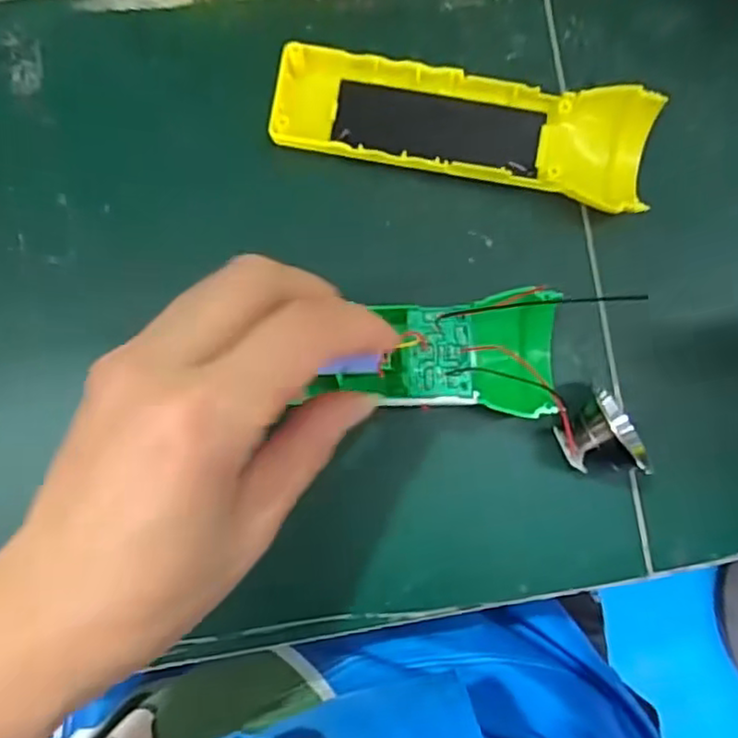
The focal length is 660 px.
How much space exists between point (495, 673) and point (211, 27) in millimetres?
334

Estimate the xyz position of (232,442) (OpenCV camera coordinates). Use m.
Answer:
(-0.035, 0.019, 0.168)

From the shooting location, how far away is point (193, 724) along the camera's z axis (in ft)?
1.07

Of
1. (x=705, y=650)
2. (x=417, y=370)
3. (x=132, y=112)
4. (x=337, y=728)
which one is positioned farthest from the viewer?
(x=705, y=650)

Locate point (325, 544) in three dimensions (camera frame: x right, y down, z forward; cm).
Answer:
(-1.9, 7.6, 28.5)

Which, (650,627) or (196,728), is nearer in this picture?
(196,728)

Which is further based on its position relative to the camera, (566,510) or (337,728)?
(566,510)

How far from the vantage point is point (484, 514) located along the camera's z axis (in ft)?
0.95

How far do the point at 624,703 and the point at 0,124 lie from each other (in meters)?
0.41

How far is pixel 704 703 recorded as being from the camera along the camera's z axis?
1046mm

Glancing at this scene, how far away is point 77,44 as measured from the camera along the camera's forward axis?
29.0 centimetres

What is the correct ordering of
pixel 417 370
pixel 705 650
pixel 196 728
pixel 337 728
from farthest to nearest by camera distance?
pixel 705 650
pixel 196 728
pixel 417 370
pixel 337 728

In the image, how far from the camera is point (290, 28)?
296 millimetres

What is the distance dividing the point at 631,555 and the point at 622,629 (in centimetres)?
92.2

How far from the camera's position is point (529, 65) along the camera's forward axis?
0.30 meters

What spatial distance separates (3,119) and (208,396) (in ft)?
0.67

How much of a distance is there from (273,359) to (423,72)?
16.8cm

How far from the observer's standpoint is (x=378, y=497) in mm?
287

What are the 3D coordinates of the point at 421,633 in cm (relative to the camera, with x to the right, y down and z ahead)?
(2.7, 13.5, 33.9)

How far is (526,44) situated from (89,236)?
0.703ft

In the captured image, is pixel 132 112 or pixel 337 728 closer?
pixel 337 728

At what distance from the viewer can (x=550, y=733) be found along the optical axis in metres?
0.31

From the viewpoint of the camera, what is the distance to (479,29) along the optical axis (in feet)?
0.99
